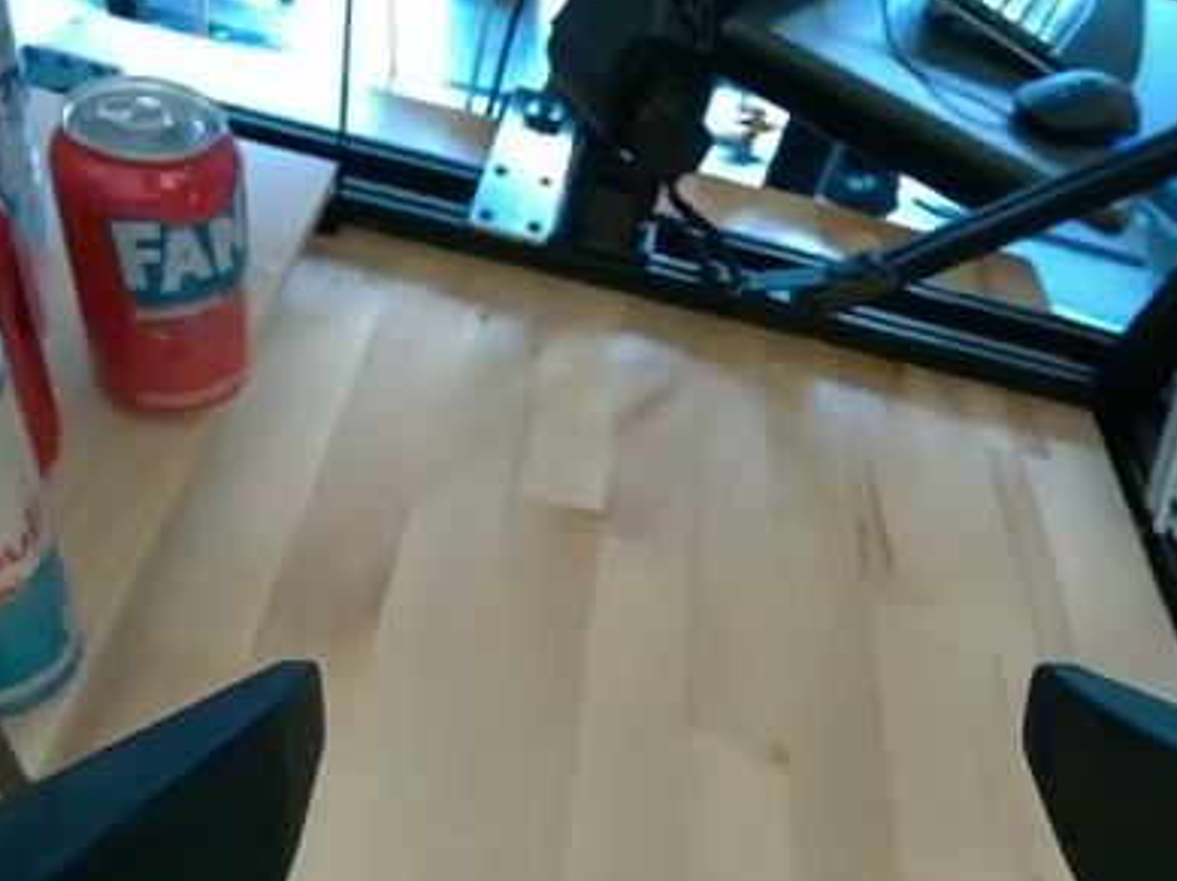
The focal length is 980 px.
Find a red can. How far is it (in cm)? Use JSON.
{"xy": [143, 158], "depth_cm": 32.9}
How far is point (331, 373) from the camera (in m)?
0.514
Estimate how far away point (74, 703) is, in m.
0.327
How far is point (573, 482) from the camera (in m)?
0.504
